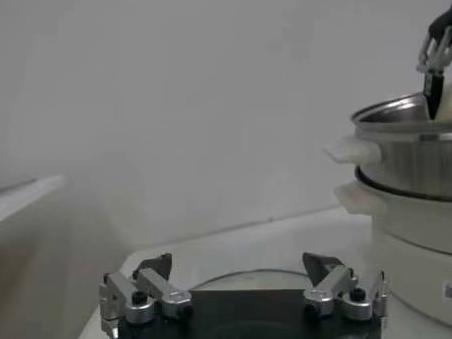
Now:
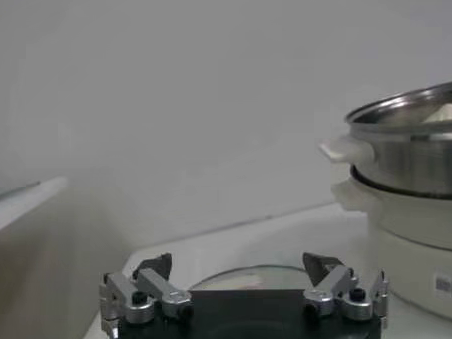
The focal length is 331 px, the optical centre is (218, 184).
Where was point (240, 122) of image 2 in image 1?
[242, 122]
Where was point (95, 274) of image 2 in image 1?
[93, 275]
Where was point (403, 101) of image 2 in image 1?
[411, 102]
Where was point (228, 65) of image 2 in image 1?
[230, 64]
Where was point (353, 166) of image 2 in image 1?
[358, 167]
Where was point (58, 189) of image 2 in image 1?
[54, 187]
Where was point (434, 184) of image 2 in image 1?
[444, 186]
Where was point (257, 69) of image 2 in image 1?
[260, 68]
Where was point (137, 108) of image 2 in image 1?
[137, 106]
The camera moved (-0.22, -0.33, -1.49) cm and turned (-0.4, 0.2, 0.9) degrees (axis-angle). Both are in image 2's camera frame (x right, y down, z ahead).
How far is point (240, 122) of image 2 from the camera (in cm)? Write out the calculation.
Match in image 1: (242, 122)
Lens distortion: small
With the camera's turn undone = (242, 122) rotated by (0.4, -0.2, -0.9) degrees = (240, 119)
Parallax in y = 119 − 122 = -3 px, too small to triangulate
Depth ≈ 69.2 cm
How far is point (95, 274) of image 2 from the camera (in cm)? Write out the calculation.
Match in image 1: (93, 275)
Lens distortion: small
With the camera's turn undone = (93, 275) rotated by (0.4, -0.2, -0.9) degrees = (93, 275)
Parallax in x = 93 − 95 = -2 px, too small to triangulate
Depth ≈ 80.2 cm
